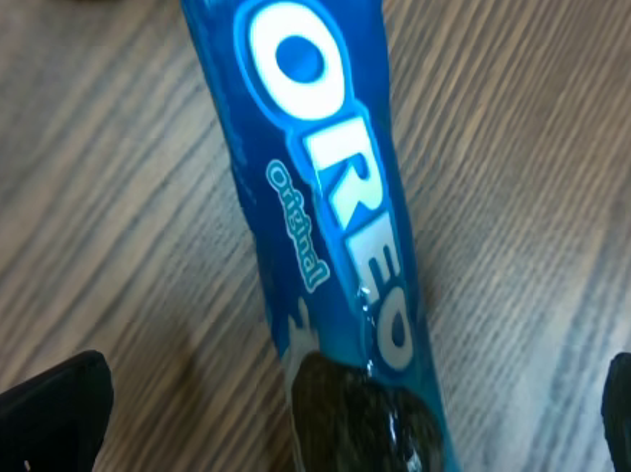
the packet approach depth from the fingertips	5 cm
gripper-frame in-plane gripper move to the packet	1 cm left, then 7 cm up
